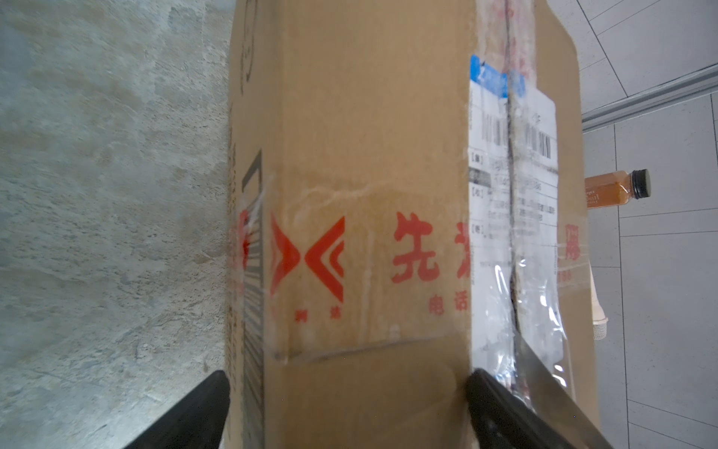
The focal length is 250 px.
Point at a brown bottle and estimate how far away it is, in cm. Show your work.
Pixel: (611, 189)
Edges: (615, 172), (620, 204)
Apparent size = sqrt((620 - 615)^2 + (204 - 172)^2) = 32 px
Real size: about 5.1 cm
Distance = focal length * real size / apparent size = 250 * 5.1 / 32 = 39.8 cm
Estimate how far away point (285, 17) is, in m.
0.063
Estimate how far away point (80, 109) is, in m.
0.129
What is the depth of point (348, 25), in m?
0.070
